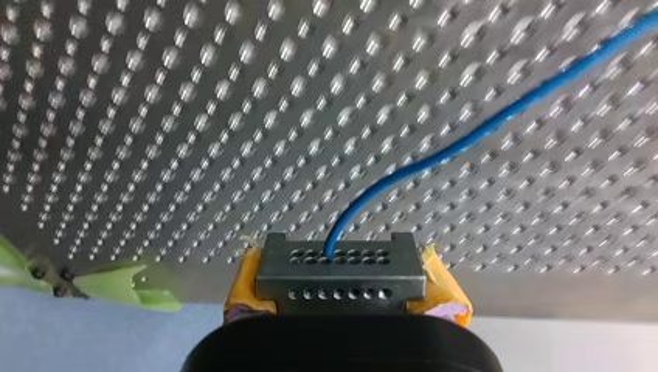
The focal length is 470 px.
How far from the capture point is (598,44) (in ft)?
0.624

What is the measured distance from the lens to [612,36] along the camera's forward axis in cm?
18.7

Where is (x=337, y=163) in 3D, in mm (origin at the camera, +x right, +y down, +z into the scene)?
(4, -20, 261)

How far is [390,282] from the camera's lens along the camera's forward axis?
11.1 centimetres

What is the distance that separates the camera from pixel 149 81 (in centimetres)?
23.9

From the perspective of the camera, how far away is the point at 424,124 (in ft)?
0.762

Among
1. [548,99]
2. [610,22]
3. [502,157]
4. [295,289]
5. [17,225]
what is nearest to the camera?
[295,289]

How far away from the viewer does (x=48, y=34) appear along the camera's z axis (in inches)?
8.94

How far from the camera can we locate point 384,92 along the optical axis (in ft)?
0.730

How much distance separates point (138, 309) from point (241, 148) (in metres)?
0.313

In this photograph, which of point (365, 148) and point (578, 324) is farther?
point (578, 324)

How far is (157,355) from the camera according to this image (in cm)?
54.2

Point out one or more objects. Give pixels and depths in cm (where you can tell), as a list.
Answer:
- blue cable (433, 158)
- perforated table (155, 117): 25.6 cm

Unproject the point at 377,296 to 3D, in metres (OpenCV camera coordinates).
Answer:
(0.011, 0.024, 0.113)

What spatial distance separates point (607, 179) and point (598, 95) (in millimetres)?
55

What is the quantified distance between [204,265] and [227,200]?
8.7 cm

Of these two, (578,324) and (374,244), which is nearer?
(374,244)

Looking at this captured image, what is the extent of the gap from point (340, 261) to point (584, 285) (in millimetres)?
256
